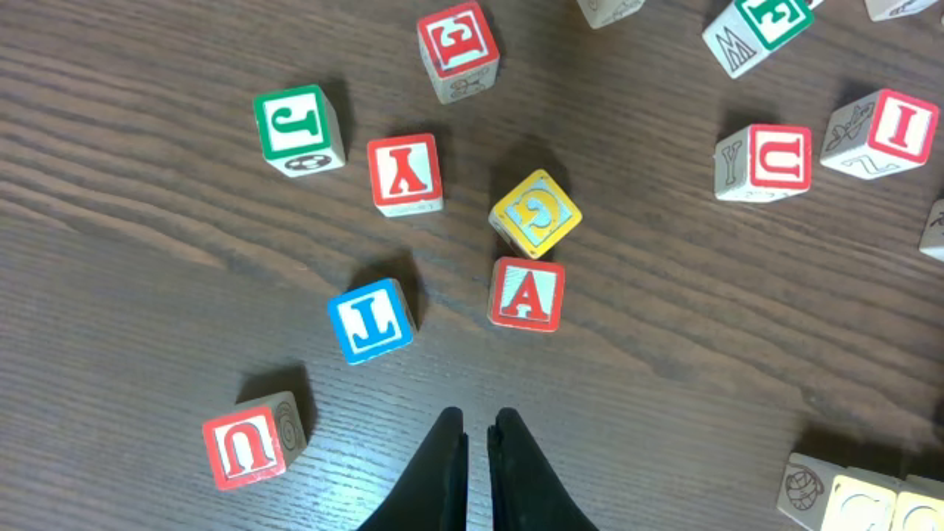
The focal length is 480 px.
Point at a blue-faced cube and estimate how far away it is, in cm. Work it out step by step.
Location: (369, 311)
Endpoints: (337, 333), (408, 308)
Size in the image = sqrt((408 - 337)**2 + (333 - 308)**2) = 75 px
Actual size ~ 3.2 cm
Depth = focal length * actual size / size in the image = 480 * 3.2 / 75 = 20.5 cm
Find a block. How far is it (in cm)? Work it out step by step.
Location: (460, 56)
Endpoints: (426, 65), (493, 38)
Size in the image = sqrt((493 - 426)**2 + (65 - 38)**2) = 72 px
Actual size ~ 3.3 cm
Depth = focal length * actual size / size in the image = 480 * 3.3 / 72 = 22.0 cm
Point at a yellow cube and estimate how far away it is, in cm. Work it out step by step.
Location: (536, 214)
Endpoints: (512, 190), (557, 242)
Size in the image = sqrt((557 - 512)**2 + (242 - 190)**2) = 69 px
Actual size ~ 3.1 cm
Depth = focal length * actual size / size in the image = 480 * 3.1 / 69 = 21.6 cm
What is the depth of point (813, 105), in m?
0.25
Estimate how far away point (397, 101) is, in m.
0.24
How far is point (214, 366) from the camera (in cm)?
23.4
